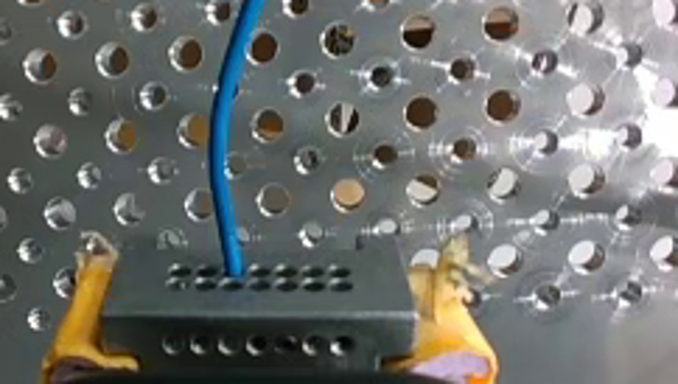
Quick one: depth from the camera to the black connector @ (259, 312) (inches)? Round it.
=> approx. 4 inches
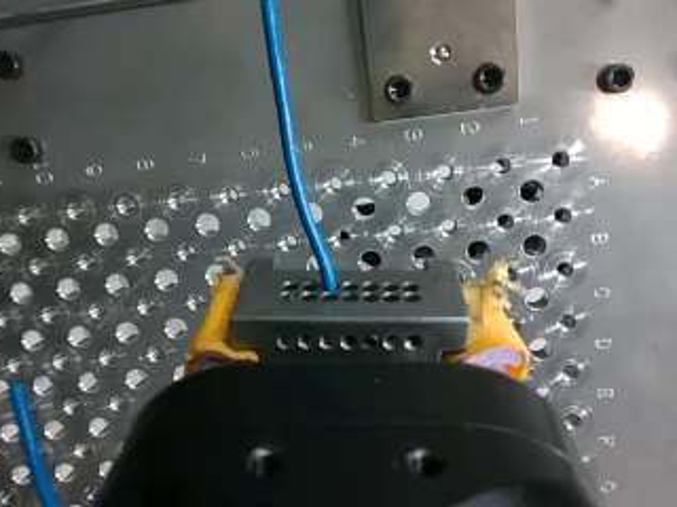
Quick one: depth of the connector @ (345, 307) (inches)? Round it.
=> approx. 5 inches
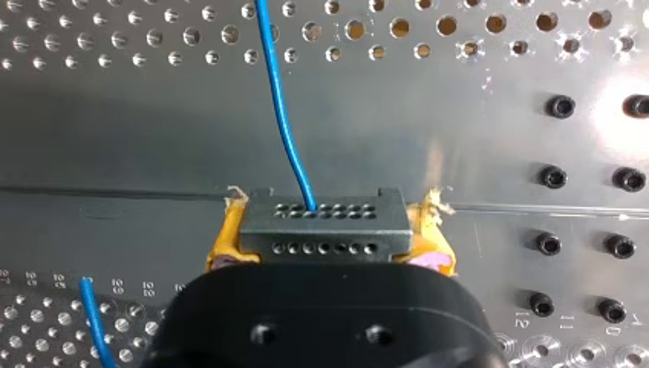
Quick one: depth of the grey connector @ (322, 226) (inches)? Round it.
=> approx. 5 inches
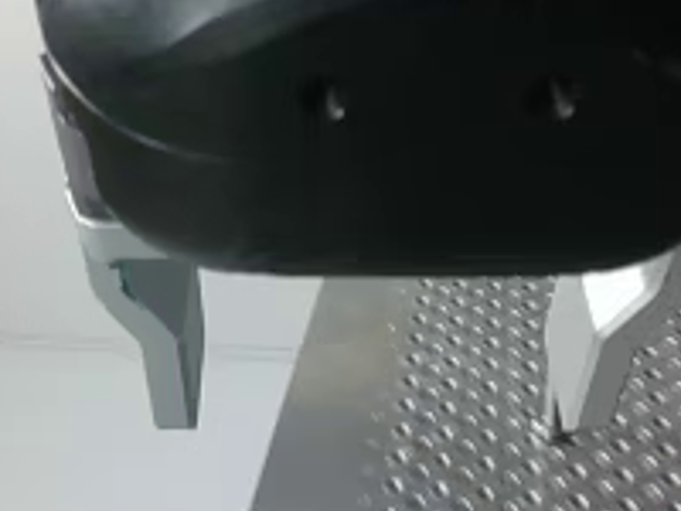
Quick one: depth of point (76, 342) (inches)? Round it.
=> approx. 71 inches
